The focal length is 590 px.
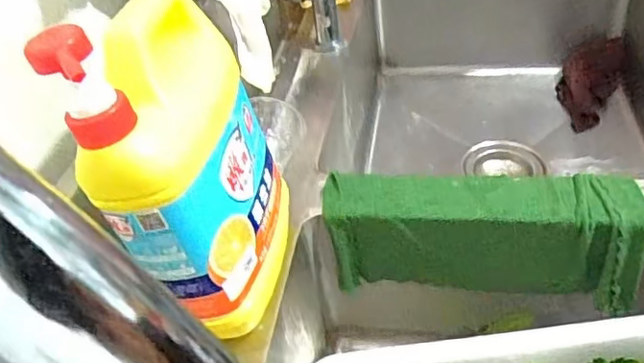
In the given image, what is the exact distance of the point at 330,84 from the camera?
0.744 meters

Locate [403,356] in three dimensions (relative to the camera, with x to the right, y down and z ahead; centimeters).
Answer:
(6.8, 14.5, 49.7)

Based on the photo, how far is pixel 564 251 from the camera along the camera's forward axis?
0.502 m

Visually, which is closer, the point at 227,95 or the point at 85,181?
the point at 85,181

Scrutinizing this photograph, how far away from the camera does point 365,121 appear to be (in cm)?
96.1

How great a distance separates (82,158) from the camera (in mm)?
325

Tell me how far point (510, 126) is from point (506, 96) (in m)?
0.076

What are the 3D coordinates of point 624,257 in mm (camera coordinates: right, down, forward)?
(258, 65, 490)

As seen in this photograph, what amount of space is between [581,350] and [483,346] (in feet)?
0.256

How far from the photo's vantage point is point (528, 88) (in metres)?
0.968

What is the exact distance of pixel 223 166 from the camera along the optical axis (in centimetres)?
38.2

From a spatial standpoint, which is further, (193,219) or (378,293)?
(378,293)

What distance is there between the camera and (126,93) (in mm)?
331

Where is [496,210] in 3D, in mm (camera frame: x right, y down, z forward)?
(147, 25, 491)

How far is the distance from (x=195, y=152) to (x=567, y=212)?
0.311 meters

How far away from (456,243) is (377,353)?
0.116 m

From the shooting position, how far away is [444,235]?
0.516 metres

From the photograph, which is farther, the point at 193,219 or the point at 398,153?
the point at 398,153

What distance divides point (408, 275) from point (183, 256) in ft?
0.854

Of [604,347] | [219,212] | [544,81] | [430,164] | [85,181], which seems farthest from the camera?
[544,81]

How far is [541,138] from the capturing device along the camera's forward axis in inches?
34.33

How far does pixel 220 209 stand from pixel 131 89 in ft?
0.301

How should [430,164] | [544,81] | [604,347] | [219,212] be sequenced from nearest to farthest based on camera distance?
[219,212] < [604,347] < [430,164] < [544,81]
